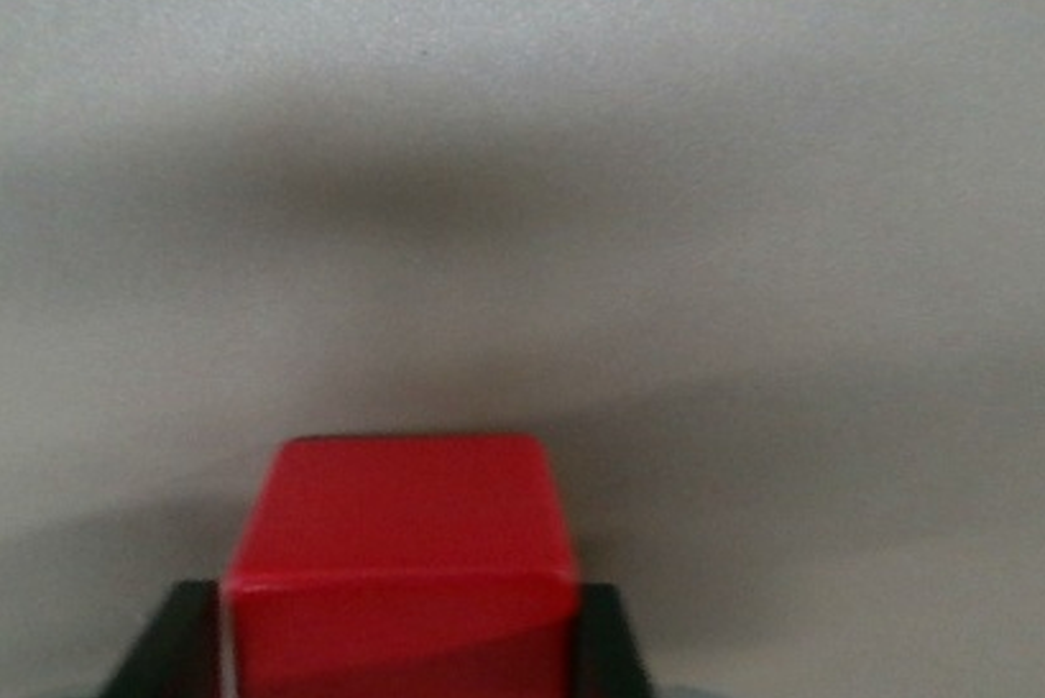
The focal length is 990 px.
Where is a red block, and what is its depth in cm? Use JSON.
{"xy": [404, 573], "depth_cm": 13.8}
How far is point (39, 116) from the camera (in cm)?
16.7
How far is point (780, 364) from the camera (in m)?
0.180
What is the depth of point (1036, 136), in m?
0.172
